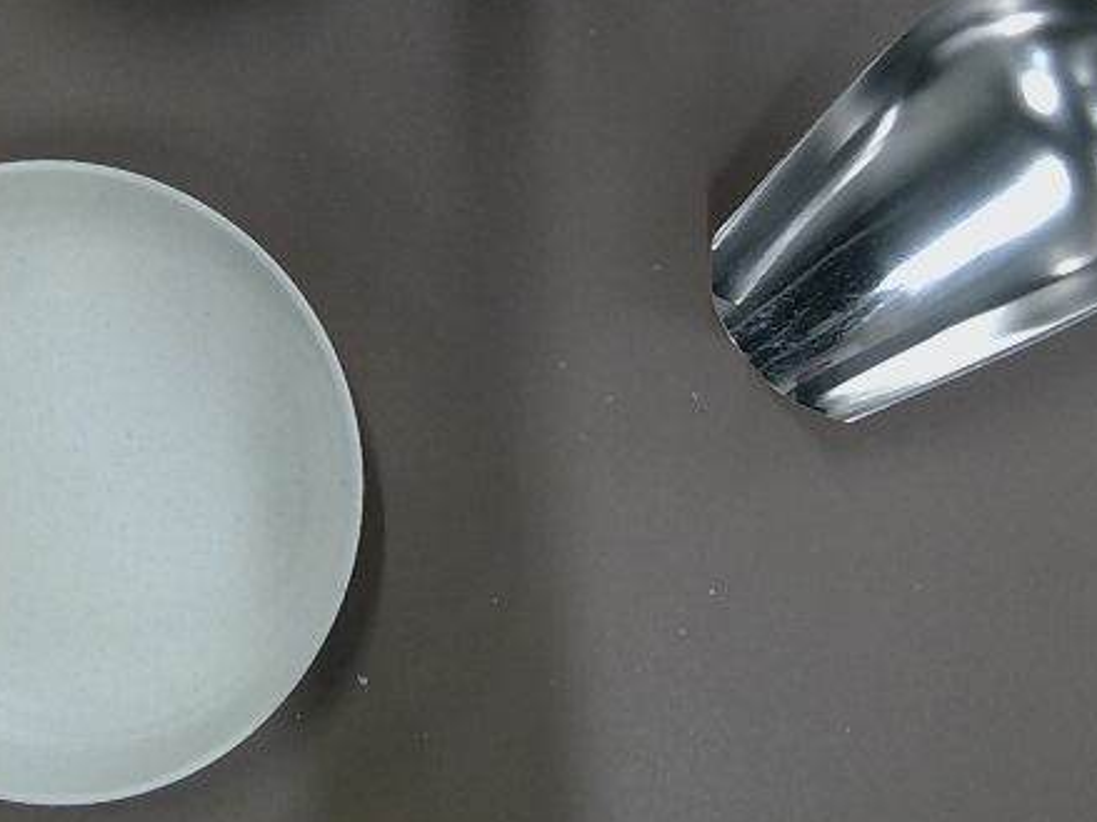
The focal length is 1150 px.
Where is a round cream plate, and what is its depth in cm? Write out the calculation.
Position in the image: (86, 438)
Endpoints: (86, 166), (86, 800)
Apparent span = 800 - 166 = 634 px
Real span ≈ 20.2 cm
Distance = focal length × real span / apparent span = 1150 × 20.2 / 634 = 36.6 cm
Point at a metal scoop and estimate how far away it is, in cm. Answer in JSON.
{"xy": [1000, 181], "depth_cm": 33.7}
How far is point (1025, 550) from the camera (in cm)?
36.4
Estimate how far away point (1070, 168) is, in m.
0.33
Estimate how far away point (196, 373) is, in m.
0.37
